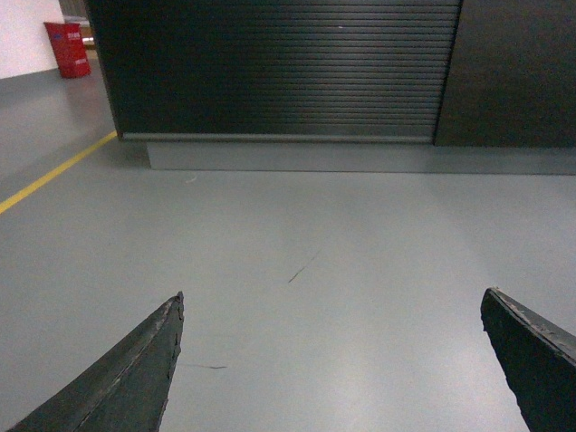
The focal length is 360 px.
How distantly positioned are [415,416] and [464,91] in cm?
118.2

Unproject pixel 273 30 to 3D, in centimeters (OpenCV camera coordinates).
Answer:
(-4.9, -66.9, 131.8)

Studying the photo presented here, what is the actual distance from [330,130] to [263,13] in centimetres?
48.9

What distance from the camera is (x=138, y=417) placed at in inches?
3.03

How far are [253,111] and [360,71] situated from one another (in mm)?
443

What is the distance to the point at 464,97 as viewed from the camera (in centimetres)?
137.8

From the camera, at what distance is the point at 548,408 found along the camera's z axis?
0.073 m

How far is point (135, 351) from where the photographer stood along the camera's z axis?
0.077m

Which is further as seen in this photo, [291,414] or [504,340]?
[291,414]

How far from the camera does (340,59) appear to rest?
1.351 meters

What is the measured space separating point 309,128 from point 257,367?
3.269ft

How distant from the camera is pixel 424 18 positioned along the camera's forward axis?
127.2cm

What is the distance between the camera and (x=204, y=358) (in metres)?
0.785

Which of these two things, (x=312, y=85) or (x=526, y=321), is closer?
(x=526, y=321)

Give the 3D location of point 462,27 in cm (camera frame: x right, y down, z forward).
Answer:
(61.3, -66.3, 127.0)

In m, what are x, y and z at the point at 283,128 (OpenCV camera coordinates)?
(-0.019, -0.357, 1.486)

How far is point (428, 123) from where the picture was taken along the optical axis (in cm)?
143.7

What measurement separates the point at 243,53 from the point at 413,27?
2.030 feet

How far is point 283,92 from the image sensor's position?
4.660ft

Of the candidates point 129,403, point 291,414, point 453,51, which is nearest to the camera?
point 129,403

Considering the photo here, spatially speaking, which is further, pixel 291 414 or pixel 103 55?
pixel 103 55

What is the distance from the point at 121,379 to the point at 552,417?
87mm

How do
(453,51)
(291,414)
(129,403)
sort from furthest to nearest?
(453,51) → (291,414) → (129,403)
